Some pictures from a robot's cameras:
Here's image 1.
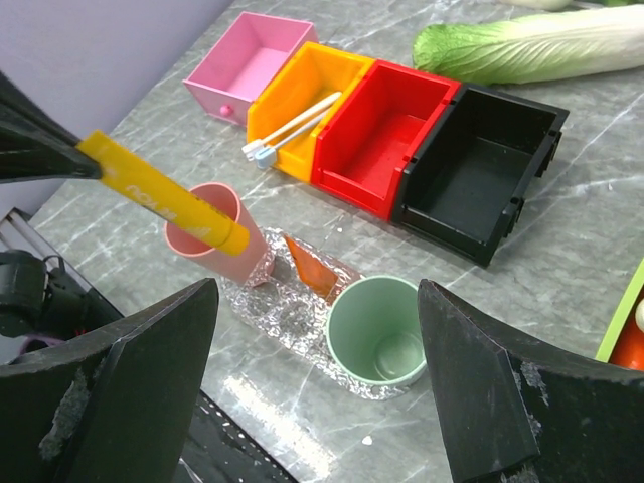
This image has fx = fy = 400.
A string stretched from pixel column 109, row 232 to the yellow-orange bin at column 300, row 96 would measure 36.9 centimeters.
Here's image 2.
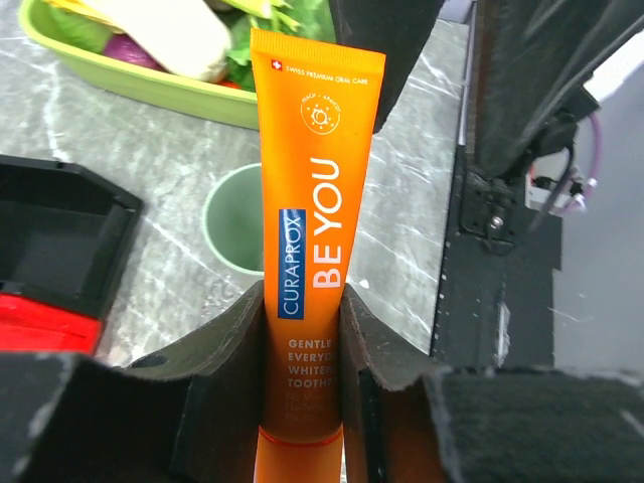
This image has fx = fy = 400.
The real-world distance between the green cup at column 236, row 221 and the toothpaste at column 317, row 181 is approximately 21.5 centimeters.
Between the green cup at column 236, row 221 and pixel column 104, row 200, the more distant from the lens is pixel column 104, row 200.
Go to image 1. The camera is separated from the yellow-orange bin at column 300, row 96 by 59.0 centimeters.
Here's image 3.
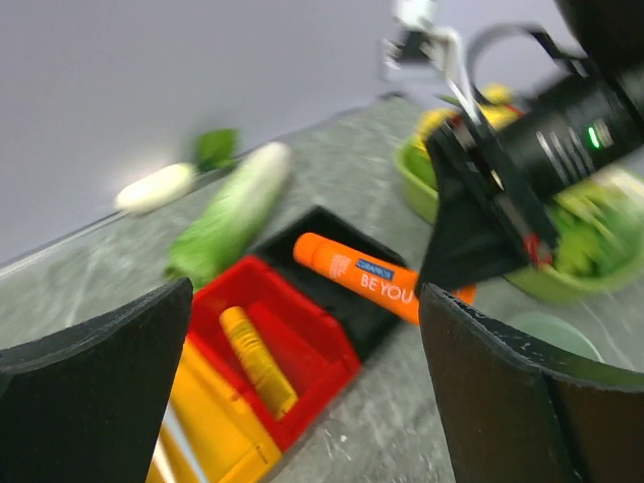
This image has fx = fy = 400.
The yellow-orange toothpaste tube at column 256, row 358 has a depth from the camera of 43.3 centimeters.
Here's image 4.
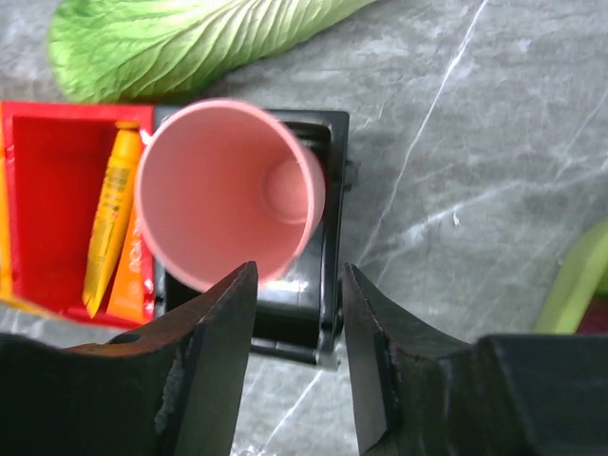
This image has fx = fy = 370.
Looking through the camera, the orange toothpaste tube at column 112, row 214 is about 29.1 centimeters away.
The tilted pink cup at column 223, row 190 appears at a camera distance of 22.8 centimeters.
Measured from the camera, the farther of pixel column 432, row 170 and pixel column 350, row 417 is pixel column 350, row 417.
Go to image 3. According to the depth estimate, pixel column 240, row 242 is 53.4 centimeters from the camera.
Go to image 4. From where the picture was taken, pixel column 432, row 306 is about 28.3 centimeters away.
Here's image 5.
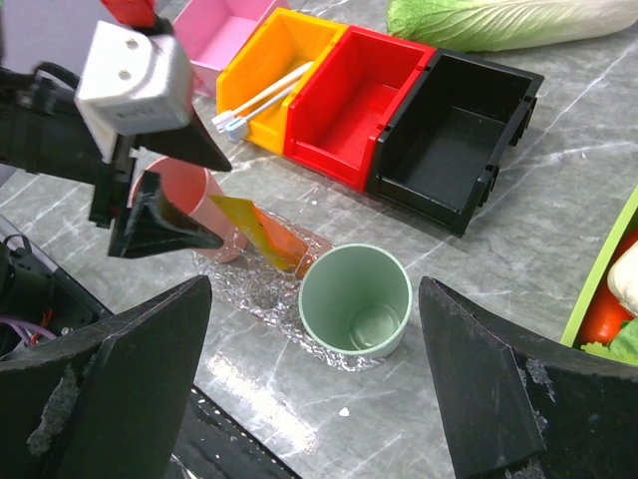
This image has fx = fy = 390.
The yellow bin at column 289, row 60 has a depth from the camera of 58.9 centimeters.
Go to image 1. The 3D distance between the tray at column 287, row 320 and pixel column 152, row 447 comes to 38.0 centimeters.
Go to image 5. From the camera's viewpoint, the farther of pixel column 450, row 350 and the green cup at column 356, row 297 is the green cup at column 356, row 297.
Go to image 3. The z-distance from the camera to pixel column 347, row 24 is 73.1 centimeters.
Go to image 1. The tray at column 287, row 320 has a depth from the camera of 47.4 centimeters.
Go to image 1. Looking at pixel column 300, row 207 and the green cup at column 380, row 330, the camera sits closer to the green cup at column 380, row 330.
